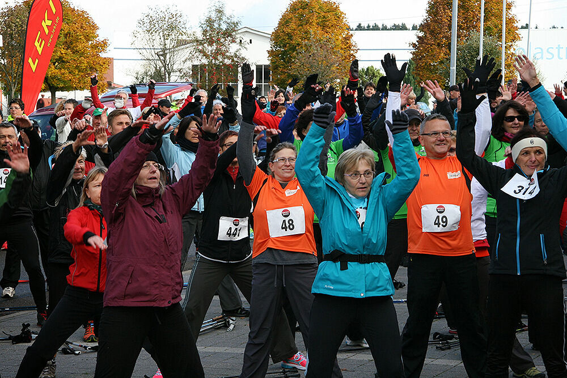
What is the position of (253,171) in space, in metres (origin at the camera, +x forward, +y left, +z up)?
(5.78, 0.24, 0.14)

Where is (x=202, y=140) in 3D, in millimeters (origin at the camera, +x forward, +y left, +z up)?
(4906, 548, 328)

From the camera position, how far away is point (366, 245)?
4684 millimetres

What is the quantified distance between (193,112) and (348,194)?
4619 mm

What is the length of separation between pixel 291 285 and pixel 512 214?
1741mm

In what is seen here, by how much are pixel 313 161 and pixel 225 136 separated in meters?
2.10

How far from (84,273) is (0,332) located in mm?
2725

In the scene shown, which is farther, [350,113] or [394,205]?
[350,113]

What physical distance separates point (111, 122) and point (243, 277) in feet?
8.96

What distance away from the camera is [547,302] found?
5066mm

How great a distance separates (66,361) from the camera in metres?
6.74

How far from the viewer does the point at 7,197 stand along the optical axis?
12.3 feet

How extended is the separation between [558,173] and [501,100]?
6.92 meters

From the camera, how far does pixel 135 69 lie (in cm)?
7738

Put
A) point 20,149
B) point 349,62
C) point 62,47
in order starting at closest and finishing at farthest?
point 20,149
point 62,47
point 349,62

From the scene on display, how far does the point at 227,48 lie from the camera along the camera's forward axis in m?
46.6

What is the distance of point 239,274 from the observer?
251 inches

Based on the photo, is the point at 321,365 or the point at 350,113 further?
the point at 350,113

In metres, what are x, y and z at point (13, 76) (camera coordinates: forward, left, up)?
(40.81, 15.13, 6.32)

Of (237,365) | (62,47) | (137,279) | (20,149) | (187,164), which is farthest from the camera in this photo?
(62,47)

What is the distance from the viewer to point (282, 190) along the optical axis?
19.1 ft

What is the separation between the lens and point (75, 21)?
47812mm

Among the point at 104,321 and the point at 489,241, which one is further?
the point at 489,241
